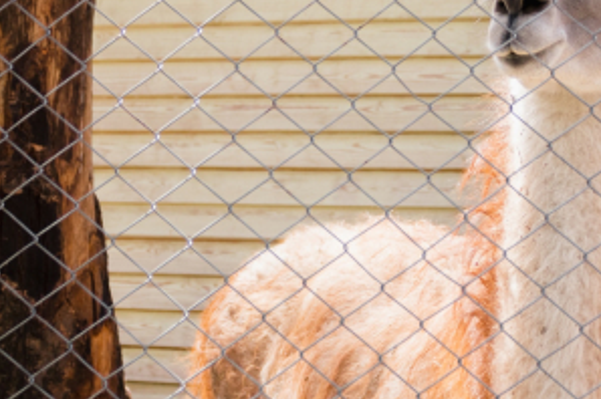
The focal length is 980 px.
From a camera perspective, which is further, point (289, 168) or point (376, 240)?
point (289, 168)

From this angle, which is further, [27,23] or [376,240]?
[376,240]

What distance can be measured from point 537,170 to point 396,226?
1.01 meters

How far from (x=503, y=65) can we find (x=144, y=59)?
3.49 m

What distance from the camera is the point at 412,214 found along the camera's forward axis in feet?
16.6

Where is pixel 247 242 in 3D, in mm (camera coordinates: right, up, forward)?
(-277, -230, 5212)

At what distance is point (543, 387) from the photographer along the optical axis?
2.17 m

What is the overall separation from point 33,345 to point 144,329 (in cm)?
294

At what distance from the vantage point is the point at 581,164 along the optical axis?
7.36 feet

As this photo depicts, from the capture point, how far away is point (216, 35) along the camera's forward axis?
208 inches

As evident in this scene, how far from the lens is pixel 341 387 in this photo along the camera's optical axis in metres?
2.88

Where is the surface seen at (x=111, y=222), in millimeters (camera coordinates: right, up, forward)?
(-1018, -128, 5426)

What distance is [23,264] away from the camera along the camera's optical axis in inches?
96.4

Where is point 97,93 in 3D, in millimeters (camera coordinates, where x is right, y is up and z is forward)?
(-1104, 580, 5491)

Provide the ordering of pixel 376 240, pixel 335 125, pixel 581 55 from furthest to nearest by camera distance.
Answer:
pixel 335 125
pixel 376 240
pixel 581 55

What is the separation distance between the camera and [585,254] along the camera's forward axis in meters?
2.19

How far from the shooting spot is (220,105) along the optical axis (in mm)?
5265

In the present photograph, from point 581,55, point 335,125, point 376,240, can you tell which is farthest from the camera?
point 335,125

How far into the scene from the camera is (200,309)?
526 centimetres

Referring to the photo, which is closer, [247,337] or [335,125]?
[247,337]

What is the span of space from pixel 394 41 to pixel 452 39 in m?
0.30

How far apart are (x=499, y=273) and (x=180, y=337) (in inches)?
127

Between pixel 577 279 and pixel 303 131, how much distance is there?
9.42ft
